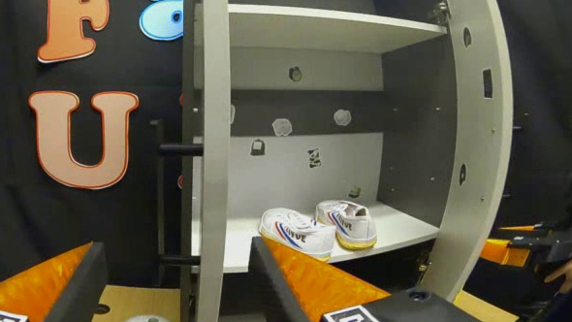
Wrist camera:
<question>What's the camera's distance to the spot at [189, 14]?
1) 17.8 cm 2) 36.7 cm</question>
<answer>2</answer>
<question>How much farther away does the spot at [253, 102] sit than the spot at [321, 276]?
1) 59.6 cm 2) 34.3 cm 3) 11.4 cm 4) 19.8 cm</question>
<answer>1</answer>
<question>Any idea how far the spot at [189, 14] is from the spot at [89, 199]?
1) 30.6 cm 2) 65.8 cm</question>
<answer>2</answer>
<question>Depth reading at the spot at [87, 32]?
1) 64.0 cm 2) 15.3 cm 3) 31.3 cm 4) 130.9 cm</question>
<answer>1</answer>
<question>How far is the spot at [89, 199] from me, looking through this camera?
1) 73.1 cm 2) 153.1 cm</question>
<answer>1</answer>
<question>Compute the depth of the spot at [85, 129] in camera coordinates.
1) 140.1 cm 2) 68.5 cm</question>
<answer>2</answer>
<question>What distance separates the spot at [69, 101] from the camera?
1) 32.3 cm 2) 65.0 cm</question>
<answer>2</answer>
